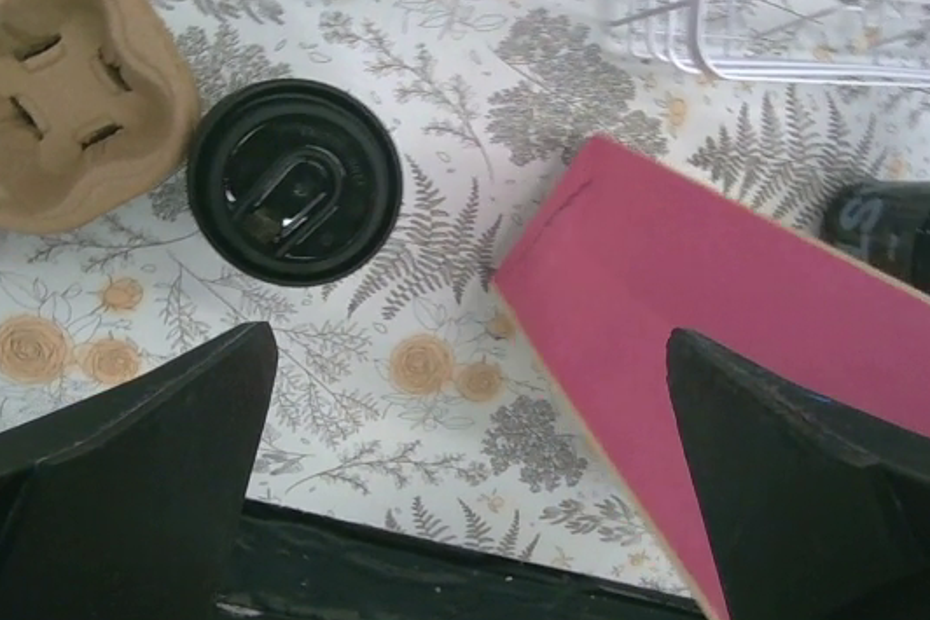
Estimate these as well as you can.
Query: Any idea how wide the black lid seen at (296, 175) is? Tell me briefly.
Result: It's about 8.7 cm across.
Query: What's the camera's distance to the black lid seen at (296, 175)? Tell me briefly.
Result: The depth is 28.0 cm.
